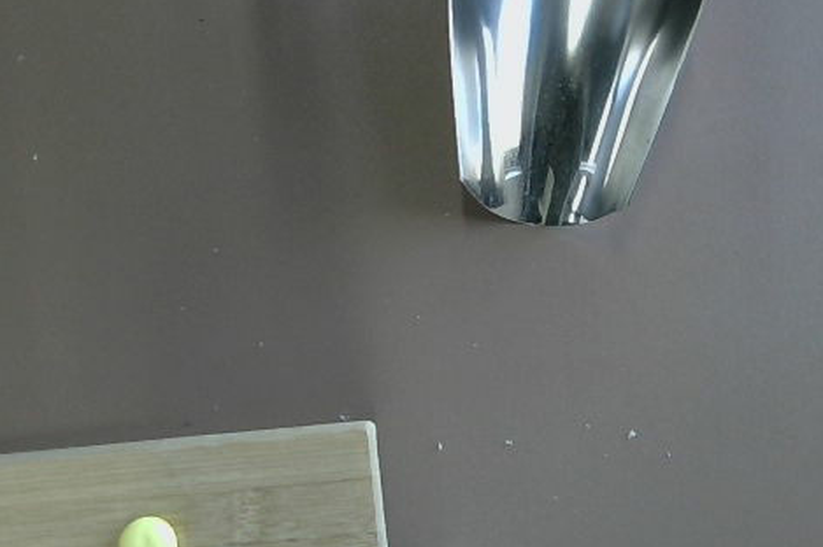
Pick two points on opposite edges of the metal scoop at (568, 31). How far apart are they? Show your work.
Real span ≈ 9.2 cm
Edge pixels: (451, 31), (692, 31)
Apparent span = 692 - 451 = 241 px
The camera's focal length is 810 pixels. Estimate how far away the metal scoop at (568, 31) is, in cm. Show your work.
Distance = focal length * real span / apparent span = 810 * 9.2 / 241 = 30.9 cm
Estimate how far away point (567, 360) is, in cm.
34.3
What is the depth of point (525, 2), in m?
0.320
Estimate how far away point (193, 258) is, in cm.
34.3
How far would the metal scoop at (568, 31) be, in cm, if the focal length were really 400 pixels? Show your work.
Distance = focal length * real span / apparent span = 400 * 9.2 / 241 = 15.3 cm
